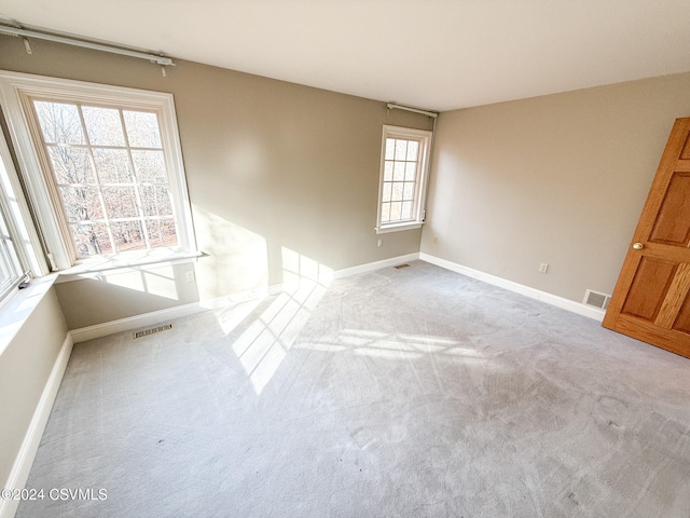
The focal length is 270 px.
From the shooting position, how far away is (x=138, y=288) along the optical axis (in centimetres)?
241

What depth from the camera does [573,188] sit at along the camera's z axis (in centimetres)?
282

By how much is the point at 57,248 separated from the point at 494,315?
3.98m

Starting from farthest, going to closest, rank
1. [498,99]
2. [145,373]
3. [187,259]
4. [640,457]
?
[498,99] > [187,259] > [145,373] > [640,457]

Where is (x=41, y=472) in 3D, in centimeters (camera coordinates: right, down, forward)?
(-149, 104, 131)

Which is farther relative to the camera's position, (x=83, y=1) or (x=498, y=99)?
(x=498, y=99)

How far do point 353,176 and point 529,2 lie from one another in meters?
2.29

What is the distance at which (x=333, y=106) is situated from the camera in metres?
3.05

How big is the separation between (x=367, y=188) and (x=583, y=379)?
9.49 ft

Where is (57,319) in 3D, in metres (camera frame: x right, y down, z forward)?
(-2.19, 0.46, 2.04)

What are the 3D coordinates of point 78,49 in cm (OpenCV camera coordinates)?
(-186, -146, 187)

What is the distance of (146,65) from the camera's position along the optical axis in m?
2.09

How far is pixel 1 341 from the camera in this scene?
1311 mm

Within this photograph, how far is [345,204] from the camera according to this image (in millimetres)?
3514

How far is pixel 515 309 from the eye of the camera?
3.03m

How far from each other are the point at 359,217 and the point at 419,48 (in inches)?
81.9

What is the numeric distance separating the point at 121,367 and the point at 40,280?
858 millimetres

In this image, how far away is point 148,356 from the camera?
2.13 metres

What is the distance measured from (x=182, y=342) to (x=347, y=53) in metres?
2.68

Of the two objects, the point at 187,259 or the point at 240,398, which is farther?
the point at 187,259

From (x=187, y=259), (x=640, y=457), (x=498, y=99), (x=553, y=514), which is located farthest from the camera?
(x=498, y=99)

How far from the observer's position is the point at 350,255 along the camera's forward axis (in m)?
3.81

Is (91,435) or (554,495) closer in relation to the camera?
(554,495)
